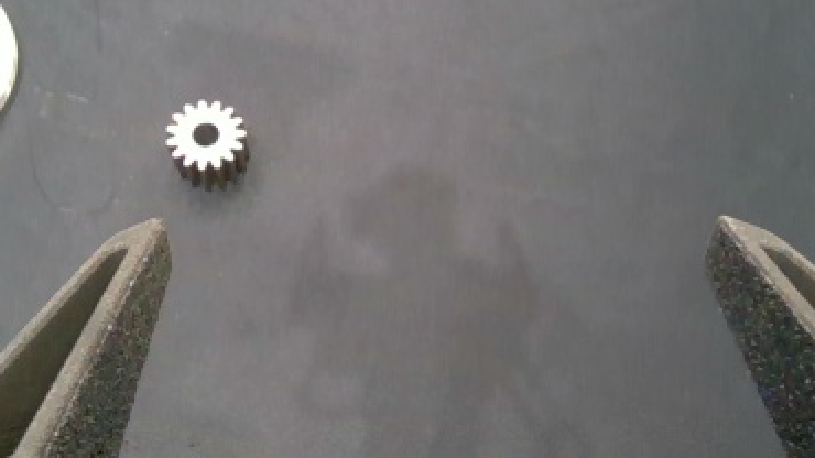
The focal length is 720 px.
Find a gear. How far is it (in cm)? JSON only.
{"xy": [210, 148], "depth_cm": 38.3}
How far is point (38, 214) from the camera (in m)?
0.39
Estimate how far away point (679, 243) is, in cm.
41.2
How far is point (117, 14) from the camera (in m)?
0.43
